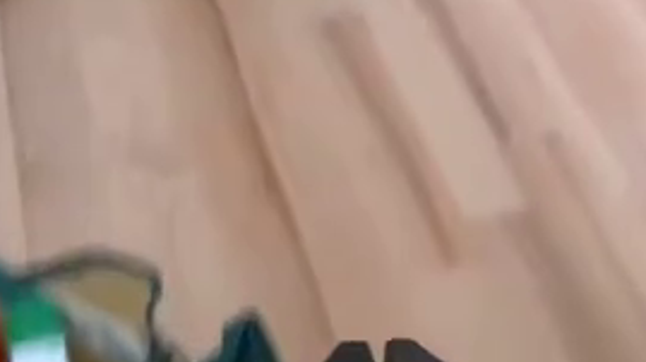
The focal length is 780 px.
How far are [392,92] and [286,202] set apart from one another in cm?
11.0

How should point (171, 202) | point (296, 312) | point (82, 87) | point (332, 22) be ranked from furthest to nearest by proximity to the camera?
point (332, 22)
point (82, 87)
point (171, 202)
point (296, 312)

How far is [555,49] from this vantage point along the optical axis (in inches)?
20.91

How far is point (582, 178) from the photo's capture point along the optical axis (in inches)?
18.36

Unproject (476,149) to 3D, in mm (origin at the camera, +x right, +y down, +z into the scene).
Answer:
(92, -18, 471)

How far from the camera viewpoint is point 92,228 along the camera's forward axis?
410 millimetres

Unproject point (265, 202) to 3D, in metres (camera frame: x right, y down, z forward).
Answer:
(-0.032, 0.012, 0.432)

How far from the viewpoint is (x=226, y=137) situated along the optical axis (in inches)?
17.98

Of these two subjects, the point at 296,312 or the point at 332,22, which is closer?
the point at 296,312

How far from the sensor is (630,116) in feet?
1.644

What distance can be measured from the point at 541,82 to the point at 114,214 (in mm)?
282

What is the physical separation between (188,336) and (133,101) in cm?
15.9

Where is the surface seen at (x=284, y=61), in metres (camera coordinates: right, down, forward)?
(-0.024, -0.075, 0.499)

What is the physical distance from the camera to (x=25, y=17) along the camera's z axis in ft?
1.637

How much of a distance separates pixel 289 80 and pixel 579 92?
0.615 ft

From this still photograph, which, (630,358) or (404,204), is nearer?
(630,358)

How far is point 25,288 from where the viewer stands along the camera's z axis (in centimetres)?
21.7

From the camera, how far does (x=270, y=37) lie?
1.677 ft

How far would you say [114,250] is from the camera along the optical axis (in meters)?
0.404

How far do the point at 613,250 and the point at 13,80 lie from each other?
14.27 inches

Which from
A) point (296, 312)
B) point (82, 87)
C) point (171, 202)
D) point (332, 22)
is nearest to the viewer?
point (296, 312)

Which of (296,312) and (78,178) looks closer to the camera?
(296,312)

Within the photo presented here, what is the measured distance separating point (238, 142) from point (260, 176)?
2.7 cm
